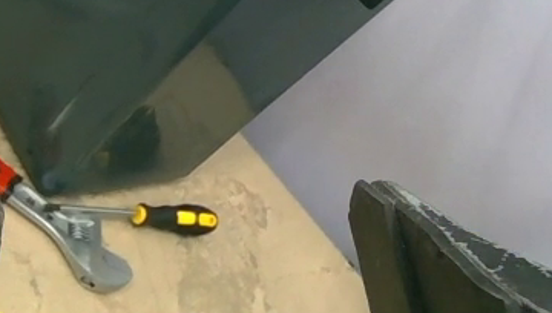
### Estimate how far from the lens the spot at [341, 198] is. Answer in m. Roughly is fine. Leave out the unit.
0.92

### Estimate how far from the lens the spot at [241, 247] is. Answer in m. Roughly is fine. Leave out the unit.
0.73

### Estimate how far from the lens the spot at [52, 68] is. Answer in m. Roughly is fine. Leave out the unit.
0.52

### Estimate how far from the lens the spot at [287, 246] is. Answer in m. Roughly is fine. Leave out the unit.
0.79

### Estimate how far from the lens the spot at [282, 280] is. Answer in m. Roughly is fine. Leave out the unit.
0.74

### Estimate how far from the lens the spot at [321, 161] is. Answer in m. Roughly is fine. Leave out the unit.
0.92

